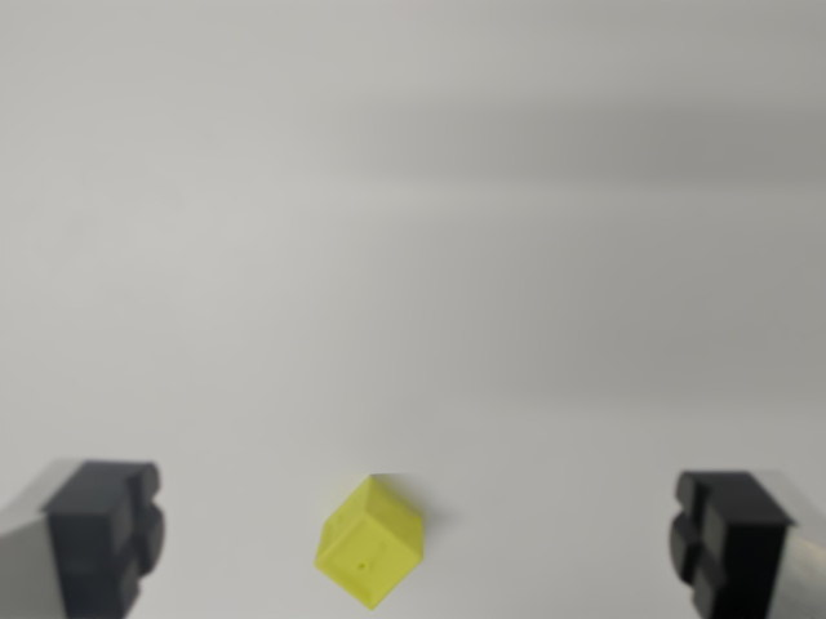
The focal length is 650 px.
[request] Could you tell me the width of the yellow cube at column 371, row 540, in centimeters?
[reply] 8.4
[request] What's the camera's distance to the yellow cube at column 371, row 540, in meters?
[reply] 0.451
